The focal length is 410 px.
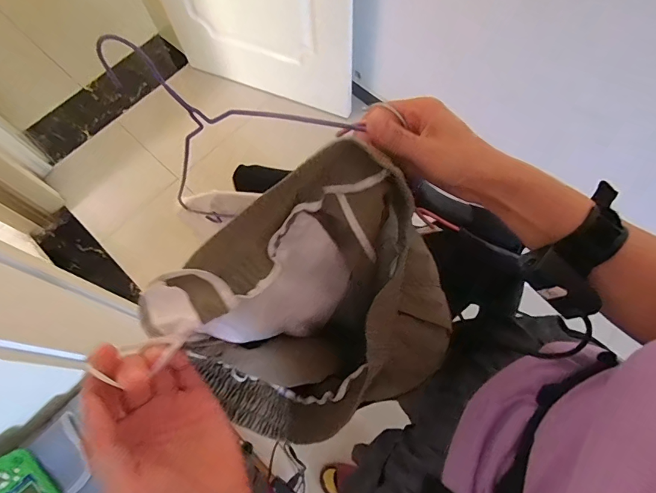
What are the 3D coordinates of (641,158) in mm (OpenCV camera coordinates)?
(905, -253, 1190)

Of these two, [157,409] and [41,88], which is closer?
[157,409]

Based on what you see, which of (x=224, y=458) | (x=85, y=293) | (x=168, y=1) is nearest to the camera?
(x=224, y=458)

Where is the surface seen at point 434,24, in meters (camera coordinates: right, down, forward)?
(0.368, -0.769, 1.429)

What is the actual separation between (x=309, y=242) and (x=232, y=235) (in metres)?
0.073

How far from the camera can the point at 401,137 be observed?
1.117 ft

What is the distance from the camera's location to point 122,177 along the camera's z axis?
1858 millimetres

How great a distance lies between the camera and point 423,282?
1.411ft

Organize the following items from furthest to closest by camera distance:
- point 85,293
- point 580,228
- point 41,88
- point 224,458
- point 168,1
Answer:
point 41,88 → point 168,1 → point 85,293 → point 580,228 → point 224,458

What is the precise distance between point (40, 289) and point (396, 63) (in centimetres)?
141.1

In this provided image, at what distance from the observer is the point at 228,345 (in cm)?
33.0

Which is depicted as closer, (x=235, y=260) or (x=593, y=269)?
(x=235, y=260)

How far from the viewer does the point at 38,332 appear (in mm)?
664

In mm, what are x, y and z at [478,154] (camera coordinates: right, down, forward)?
(126, -77, 345)

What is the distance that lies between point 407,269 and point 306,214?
0.130m

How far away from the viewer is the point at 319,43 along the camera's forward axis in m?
1.559

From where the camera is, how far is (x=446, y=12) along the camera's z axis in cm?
138.3

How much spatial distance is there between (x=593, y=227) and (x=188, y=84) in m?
1.825

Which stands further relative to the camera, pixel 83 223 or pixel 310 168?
pixel 83 223

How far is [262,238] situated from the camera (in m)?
0.321

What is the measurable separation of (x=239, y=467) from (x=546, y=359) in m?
0.319

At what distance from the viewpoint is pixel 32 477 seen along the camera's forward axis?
0.561 metres

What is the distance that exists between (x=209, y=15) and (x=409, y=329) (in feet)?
5.443
